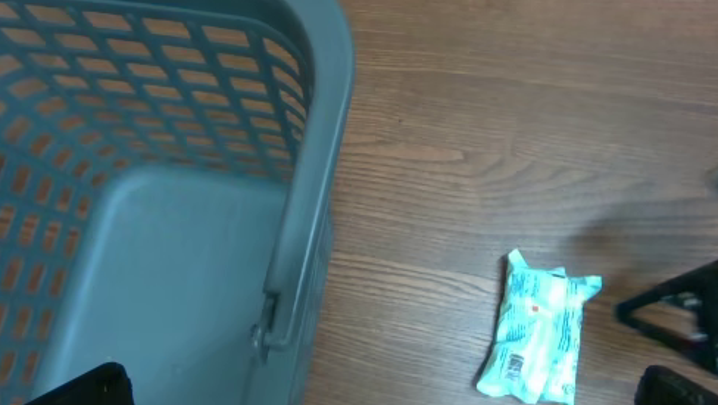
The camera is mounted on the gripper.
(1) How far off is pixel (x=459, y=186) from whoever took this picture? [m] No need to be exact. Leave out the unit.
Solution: 0.47
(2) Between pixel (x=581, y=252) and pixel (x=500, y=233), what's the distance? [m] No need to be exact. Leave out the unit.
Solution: 0.08
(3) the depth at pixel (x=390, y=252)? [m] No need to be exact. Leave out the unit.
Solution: 0.46
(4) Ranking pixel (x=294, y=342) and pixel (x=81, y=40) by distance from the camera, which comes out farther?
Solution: pixel (x=81, y=40)
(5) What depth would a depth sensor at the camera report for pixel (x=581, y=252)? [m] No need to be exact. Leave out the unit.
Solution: 0.44
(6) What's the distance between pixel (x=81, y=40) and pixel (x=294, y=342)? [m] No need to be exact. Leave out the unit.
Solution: 0.25
